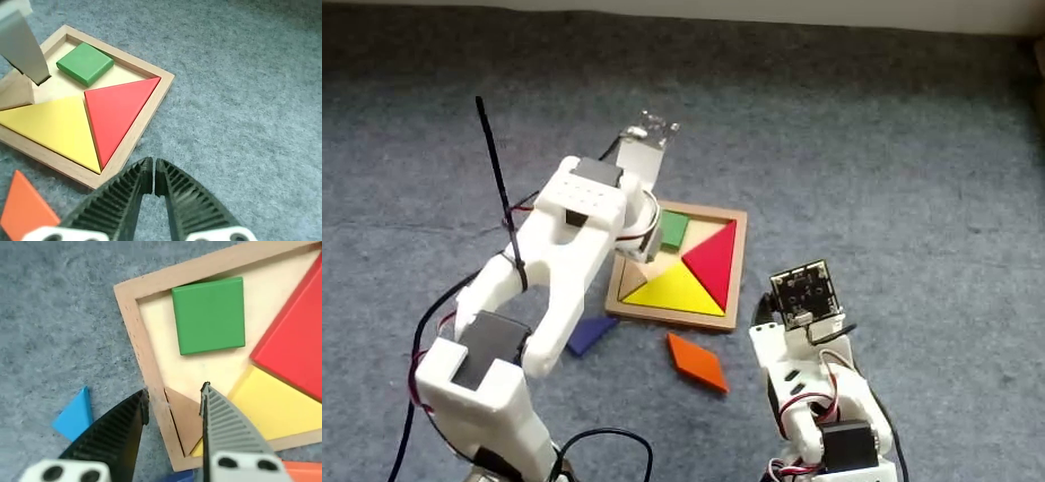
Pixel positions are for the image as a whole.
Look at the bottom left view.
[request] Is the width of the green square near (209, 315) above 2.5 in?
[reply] nope
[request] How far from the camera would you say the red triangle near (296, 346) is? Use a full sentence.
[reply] From the lens, the red triangle near (296, 346) is about 5 in away.
